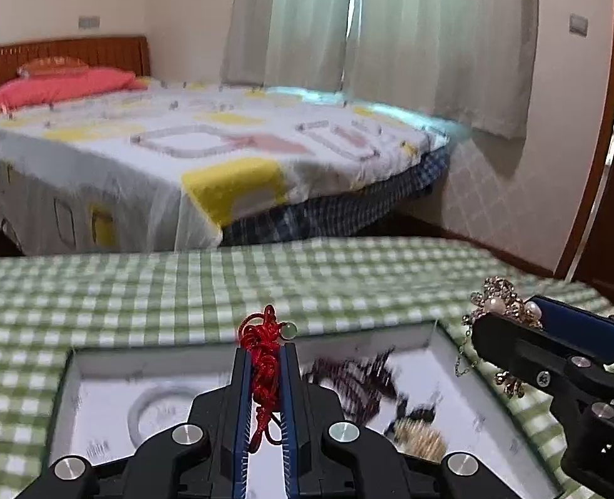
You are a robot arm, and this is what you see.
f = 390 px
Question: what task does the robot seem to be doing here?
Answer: sorting jewelry and accessories

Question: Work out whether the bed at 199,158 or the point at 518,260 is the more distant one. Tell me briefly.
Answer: That would be the point at 518,260.

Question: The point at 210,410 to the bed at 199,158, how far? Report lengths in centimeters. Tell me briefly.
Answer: About 60.0 cm.

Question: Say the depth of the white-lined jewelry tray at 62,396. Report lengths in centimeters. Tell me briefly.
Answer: The camera is 21.6 cm from the white-lined jewelry tray at 62,396.

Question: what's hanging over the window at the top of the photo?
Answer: those are light grey curtains.

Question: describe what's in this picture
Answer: in a bedroom, a gripper holds a red knotted cord over a white-lined tray of accessories on a green checkered cloth, while another gripper on the right holds a pearly piece of jewelry and a bed sits in the background.

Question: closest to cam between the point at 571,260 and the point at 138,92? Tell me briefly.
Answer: I'd say the point at 571,260.

